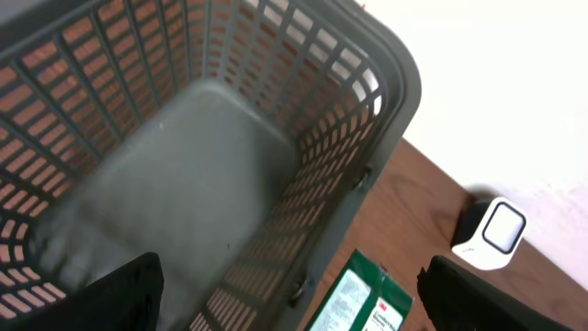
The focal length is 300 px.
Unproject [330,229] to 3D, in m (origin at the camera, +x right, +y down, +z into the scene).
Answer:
(0.024, 0.045, 0.212)

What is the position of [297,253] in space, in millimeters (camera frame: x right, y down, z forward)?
(1, 67, 228)

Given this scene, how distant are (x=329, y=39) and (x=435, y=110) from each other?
0.311 meters

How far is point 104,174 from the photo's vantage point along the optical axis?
0.414m

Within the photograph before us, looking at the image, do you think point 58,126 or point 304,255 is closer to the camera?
point 304,255

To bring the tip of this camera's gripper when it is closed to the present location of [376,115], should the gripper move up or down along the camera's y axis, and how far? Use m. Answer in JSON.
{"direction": "up", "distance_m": 0.089}

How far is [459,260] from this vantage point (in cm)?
58.6

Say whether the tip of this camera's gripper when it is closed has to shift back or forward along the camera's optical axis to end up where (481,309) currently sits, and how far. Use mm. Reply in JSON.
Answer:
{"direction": "back", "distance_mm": 28}

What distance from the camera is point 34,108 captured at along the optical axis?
266mm

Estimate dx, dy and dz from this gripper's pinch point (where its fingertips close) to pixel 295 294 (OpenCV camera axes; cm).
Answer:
(0.0, 4.8, 9.5)

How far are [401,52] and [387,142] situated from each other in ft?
0.350

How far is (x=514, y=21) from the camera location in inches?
15.18

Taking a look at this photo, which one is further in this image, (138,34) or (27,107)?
(138,34)

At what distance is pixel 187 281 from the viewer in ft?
1.341

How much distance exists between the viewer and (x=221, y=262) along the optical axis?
43.0 centimetres

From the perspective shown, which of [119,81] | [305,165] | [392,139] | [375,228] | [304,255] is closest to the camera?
[304,255]

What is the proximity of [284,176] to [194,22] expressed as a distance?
0.260 meters

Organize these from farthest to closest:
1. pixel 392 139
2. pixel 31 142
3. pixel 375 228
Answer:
pixel 375 228
pixel 31 142
pixel 392 139

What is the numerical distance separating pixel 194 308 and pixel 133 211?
15.8 cm

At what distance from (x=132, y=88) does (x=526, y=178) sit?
666mm

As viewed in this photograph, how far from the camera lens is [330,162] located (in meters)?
0.356

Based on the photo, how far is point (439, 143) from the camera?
60.3 cm

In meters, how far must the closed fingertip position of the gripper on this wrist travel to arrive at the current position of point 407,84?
0.242

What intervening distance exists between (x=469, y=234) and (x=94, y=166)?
63.0cm

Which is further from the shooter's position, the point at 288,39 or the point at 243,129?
the point at 243,129

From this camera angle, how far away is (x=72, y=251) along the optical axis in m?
0.377

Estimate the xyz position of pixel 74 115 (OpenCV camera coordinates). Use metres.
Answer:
(-0.234, -0.053, 0.312)
